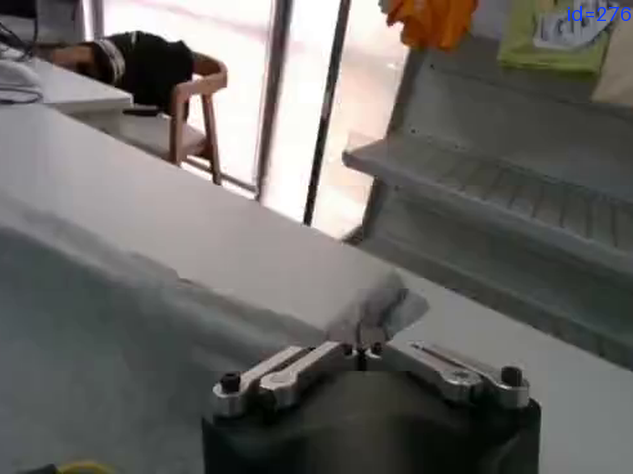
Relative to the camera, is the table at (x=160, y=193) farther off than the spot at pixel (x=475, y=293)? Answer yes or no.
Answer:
No.
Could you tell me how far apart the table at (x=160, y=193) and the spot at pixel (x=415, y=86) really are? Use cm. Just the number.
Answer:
98.3
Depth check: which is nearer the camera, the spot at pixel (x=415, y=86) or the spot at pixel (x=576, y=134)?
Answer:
spot at pixel (x=576, y=134)
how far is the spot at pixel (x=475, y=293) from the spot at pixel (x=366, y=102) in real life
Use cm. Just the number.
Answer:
82.9
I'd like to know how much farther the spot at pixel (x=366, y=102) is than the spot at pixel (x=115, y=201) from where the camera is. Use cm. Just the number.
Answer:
111.1
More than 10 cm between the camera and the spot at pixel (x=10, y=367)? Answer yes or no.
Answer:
Yes.
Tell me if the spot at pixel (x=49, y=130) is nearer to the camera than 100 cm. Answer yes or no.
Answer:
Yes.
